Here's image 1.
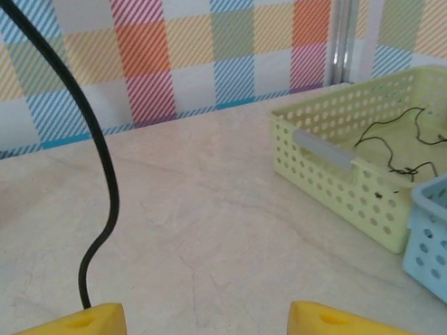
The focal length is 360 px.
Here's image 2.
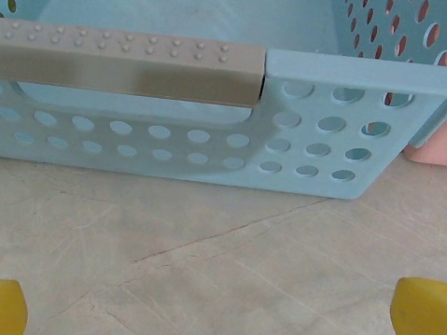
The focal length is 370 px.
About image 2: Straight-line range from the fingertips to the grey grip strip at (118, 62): 0.067 m.
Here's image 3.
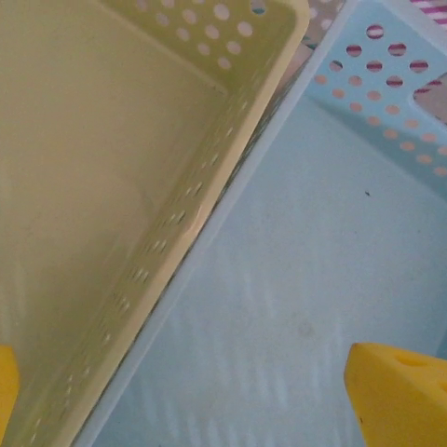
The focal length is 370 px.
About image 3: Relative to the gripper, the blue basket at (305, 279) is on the right.
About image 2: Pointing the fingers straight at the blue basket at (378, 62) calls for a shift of 0.046 m right and 0.053 m up.
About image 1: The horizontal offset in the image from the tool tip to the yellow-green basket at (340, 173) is 0.135 m right.
